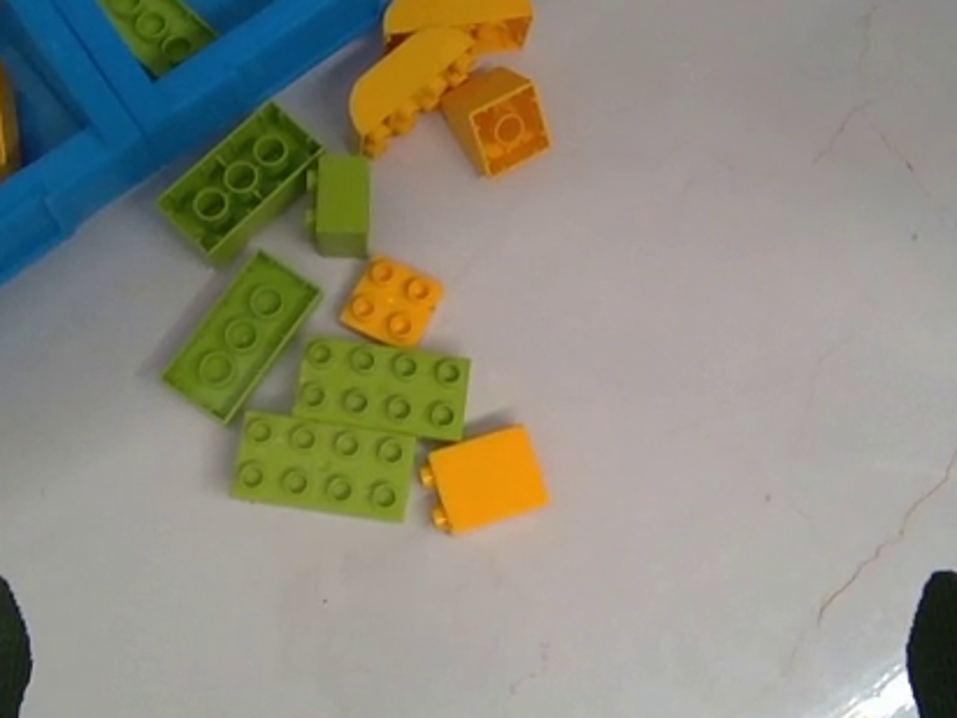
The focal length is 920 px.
Question: To drop the lime brick @ 296,463 out of the shot soonest, which way should the camera pan, right or left?
Answer: Right.

Question: If this picture were rotated 90 degrees clockwise, which of the lime brick @ 296,463 or the small orange brick @ 393,300 would be further left?
Answer: The lime brick.

Question: Which of the lime brick @ 296,463 or the small orange brick @ 393,300 would a wiper moving downward from the image's top border reach sooner?
Answer: The small orange brick.

